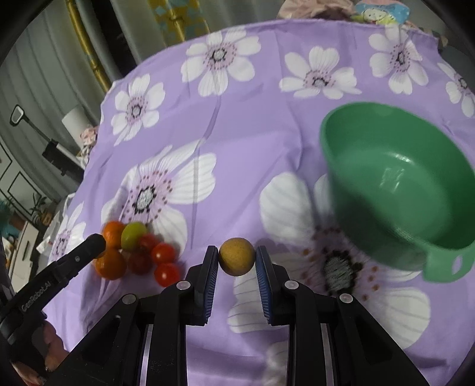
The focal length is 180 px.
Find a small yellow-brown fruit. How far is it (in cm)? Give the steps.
Position in the image: (237, 257)
Endpoints: (237, 237), (237, 276)
Size in the image = 276 - 237 = 39 px
Physical size ≈ 2.6 cm
Depth = focal length × physical size / size in the image = 180 × 2.6 / 39 = 12.0 cm
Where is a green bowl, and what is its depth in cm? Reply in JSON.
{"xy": [386, 178], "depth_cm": 17.5}
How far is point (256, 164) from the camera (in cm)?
22.7
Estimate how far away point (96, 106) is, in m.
0.830
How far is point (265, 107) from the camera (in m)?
0.347
